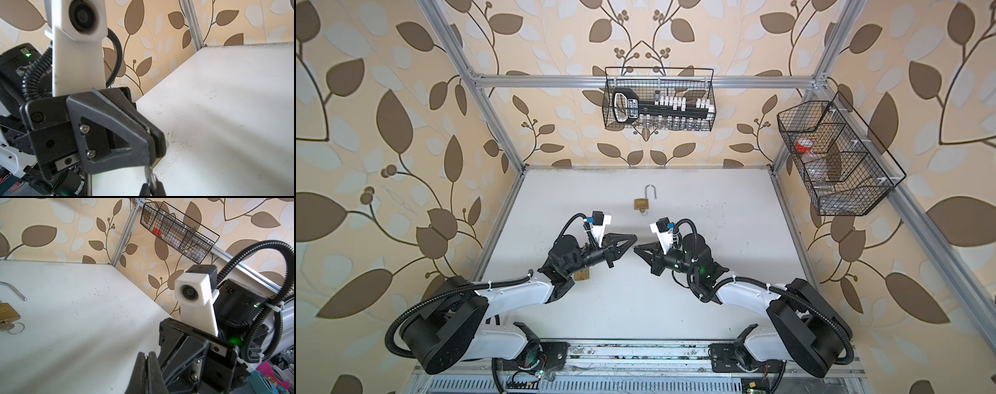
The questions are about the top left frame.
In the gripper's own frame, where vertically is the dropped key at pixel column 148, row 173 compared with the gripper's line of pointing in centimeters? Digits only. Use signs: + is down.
-1.3
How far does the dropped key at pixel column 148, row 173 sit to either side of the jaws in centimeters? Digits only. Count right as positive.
-0.1
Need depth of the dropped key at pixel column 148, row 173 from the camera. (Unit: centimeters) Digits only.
9.1
